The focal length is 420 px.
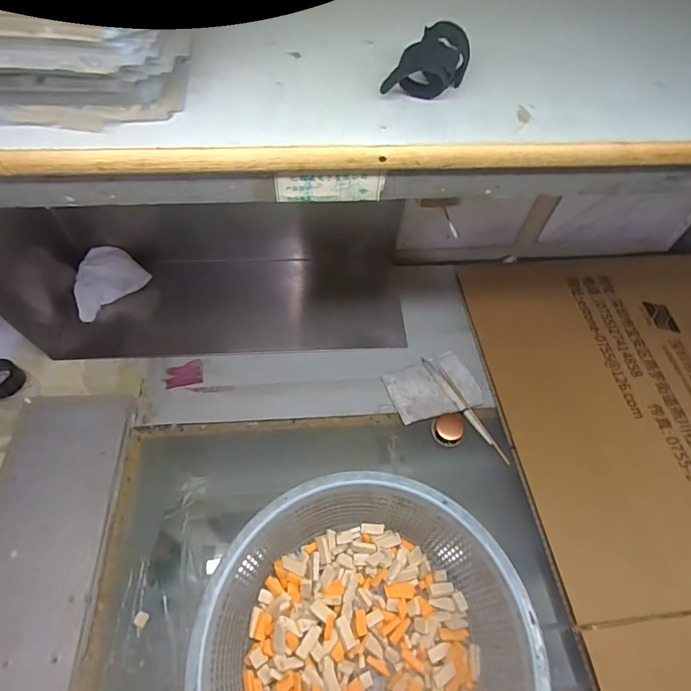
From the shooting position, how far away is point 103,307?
57.5 centimetres

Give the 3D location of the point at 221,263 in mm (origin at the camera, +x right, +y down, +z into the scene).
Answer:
(-179, -118, 611)

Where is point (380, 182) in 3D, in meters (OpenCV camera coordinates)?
(0.020, -0.092, 0.237)

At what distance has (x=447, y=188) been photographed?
24.5 centimetres

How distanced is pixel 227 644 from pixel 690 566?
1.469ft

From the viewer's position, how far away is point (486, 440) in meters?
0.49

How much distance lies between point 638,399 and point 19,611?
2.228 feet

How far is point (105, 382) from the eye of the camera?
512 mm

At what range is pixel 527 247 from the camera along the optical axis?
2.143 feet

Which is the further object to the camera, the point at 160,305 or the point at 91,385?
the point at 160,305

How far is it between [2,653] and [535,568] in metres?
0.49

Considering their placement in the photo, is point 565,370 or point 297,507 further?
point 565,370

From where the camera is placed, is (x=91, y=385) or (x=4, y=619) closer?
(x=4, y=619)

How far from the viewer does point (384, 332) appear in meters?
0.58

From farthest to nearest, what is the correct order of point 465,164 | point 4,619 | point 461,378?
point 461,378 > point 4,619 > point 465,164

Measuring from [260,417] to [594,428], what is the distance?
398 mm

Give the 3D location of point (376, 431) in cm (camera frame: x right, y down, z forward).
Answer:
(3.7, 10.3, 50.6)

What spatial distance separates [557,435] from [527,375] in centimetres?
8.0

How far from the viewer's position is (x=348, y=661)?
0.37 m

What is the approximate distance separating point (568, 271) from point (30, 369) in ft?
2.38

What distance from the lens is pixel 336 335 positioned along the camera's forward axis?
1.908 feet

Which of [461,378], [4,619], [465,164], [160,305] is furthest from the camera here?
[160,305]

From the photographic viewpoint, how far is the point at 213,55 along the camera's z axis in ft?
0.83
